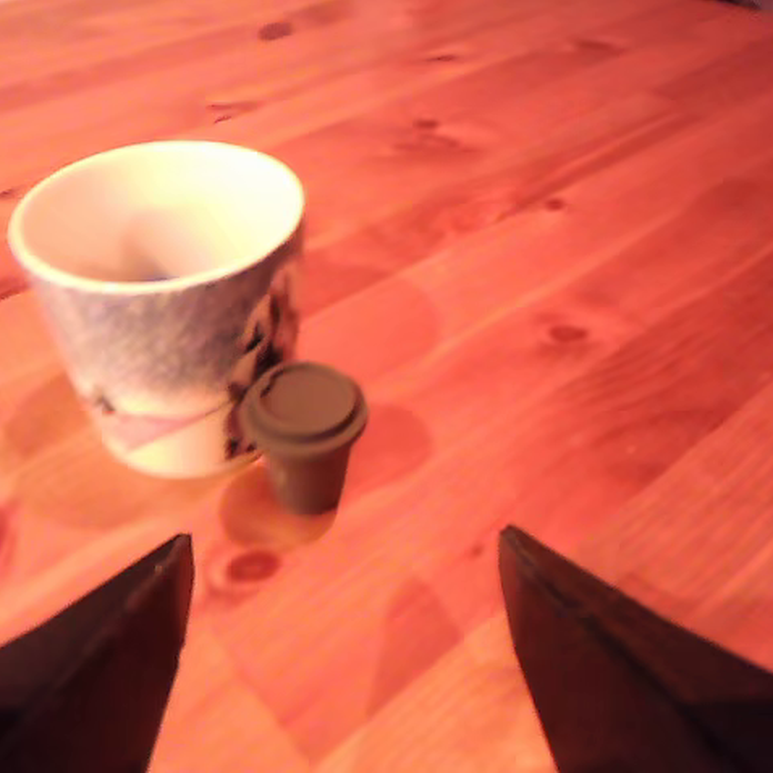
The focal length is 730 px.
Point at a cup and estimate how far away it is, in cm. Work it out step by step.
Position in the image: (156, 248)
Edge pixels: (156, 143), (156, 474)
Size in pixels = 474 - 143 = 331 px
True size ~ 10.9 cm
Depth = focal length * true size / size in pixels = 730 * 10.9 / 331 = 24.0 cm
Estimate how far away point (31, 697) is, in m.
0.08
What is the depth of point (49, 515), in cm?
23.4
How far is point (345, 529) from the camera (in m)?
0.23
